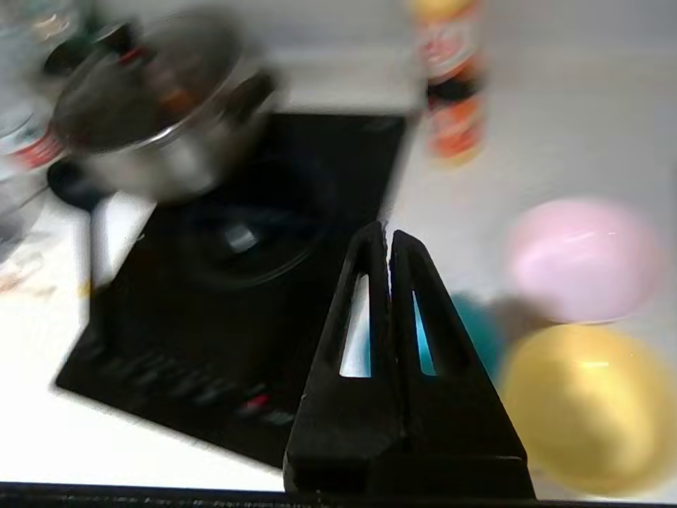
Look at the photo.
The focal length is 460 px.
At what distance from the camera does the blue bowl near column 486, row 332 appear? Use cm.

About 37.6 cm.

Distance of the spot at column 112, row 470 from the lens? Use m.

About 0.428 m.

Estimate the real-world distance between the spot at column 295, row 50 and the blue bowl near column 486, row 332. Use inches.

About 20.2 in.

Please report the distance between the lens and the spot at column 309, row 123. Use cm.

About 60.5 cm.

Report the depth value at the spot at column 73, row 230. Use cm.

About 62.1 cm.

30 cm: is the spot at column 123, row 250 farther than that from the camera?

Yes.

